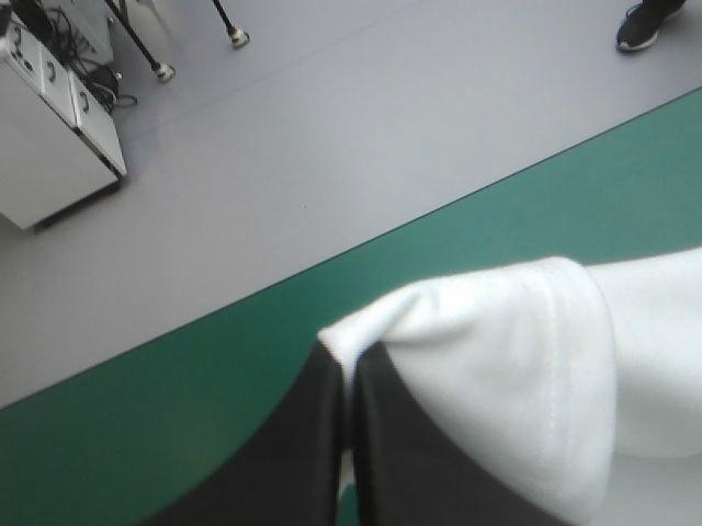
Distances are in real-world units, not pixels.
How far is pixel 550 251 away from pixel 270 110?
1.80 meters

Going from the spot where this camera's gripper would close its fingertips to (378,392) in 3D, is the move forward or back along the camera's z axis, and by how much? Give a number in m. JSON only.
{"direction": "back", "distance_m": 0.029}

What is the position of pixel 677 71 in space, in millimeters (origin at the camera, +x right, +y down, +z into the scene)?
(962, -479, 1595)

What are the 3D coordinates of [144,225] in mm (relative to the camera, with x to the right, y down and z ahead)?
(-705, -38, 1901)

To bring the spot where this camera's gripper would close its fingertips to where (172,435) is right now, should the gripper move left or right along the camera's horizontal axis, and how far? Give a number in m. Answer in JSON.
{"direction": "left", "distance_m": 0.134}

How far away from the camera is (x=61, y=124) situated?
5.914 feet

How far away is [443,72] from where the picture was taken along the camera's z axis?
6.267 feet

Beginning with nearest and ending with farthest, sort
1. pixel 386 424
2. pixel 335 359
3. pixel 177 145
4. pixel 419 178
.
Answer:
pixel 386 424
pixel 335 359
pixel 419 178
pixel 177 145

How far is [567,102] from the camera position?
165.5 cm

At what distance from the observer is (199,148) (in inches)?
81.89

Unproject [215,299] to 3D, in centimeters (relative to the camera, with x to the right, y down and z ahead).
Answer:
(-38.8, 18.9, 161.0)

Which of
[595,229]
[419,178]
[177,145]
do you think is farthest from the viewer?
[177,145]

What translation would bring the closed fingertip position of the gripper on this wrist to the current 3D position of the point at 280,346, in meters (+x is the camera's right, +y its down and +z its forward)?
(-0.055, 0.058, 0.317)

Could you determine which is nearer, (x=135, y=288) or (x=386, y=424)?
(x=386, y=424)

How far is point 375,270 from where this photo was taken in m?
0.45

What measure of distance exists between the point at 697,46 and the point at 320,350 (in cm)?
193.3

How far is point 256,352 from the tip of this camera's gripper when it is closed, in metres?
0.34

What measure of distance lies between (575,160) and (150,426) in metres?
0.41

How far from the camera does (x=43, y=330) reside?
5.684ft

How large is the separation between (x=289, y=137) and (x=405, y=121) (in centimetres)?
42.7

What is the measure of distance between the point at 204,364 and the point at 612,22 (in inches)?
72.99

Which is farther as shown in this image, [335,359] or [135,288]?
[135,288]

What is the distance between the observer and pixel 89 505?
40.2 cm

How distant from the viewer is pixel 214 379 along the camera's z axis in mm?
436

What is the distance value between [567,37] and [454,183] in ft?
2.26

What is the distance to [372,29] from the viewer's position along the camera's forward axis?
2.20 meters

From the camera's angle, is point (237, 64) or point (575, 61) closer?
point (575, 61)
